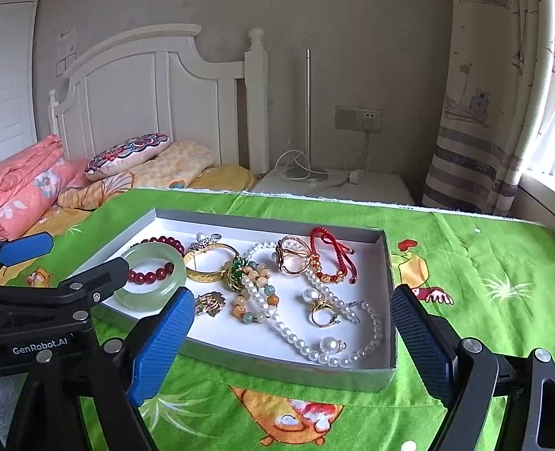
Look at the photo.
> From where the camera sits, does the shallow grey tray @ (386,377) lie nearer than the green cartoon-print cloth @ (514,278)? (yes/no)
yes
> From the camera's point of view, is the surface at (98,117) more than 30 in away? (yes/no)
yes
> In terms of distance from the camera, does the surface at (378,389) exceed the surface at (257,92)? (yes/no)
no
